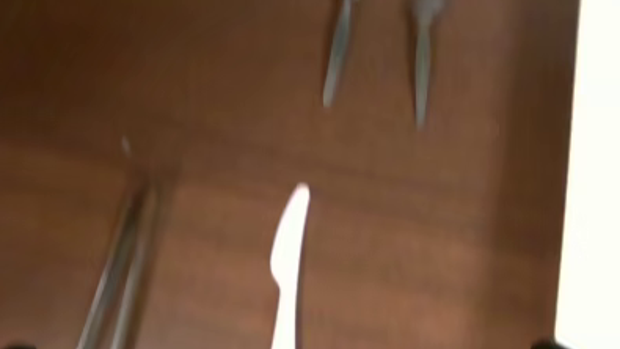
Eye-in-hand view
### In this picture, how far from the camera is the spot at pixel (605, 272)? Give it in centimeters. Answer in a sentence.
From the lens, the spot at pixel (605, 272) is about 36.9 cm away.

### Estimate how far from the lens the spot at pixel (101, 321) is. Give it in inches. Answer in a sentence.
The distance between the lens and the spot at pixel (101, 321) is 15.8 in.

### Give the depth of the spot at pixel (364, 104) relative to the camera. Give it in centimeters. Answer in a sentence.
The spot at pixel (364, 104) has a depth from the camera of 43.6 cm.

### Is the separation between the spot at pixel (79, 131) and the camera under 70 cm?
yes

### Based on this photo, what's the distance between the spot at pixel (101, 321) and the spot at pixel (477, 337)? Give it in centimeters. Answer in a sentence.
The distance from the spot at pixel (101, 321) to the spot at pixel (477, 337) is 29.2 cm.

